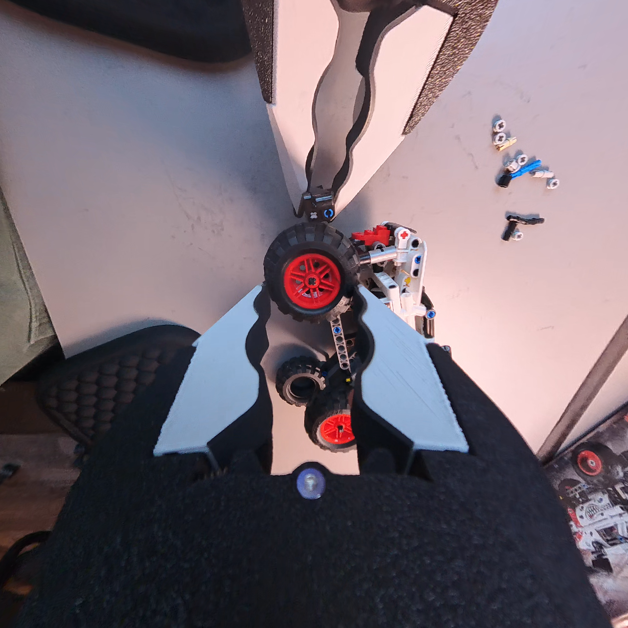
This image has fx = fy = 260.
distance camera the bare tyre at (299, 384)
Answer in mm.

Depth: 285 mm.

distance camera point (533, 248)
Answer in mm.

Depth: 246 mm.

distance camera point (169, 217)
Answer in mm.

Depth: 211 mm.

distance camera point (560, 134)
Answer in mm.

Depth: 207 mm.

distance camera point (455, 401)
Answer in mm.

Depth: 73 mm.

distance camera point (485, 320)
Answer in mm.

Depth: 276 mm.

